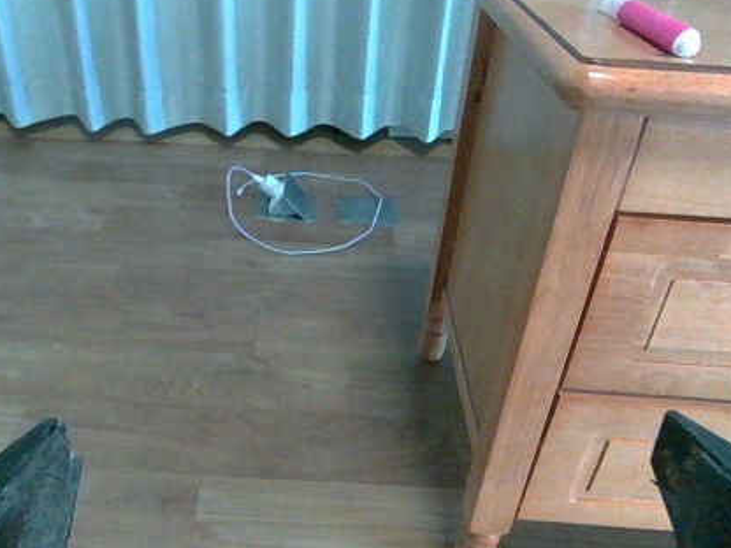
- camera-to-point (180, 378) distance: 93.7 cm
- Euclidean distance point (180, 378) to point (9, 334): 27.9 cm
- point (227, 85) ↔ point (129, 475) distance: 107.2 cm
- depth gap point (36, 4) vs point (9, 334): 50.8 cm
- point (36, 4) to point (318, 543) straight line: 134.4 cm
- point (129, 475) z distance from camera: 77.9 cm
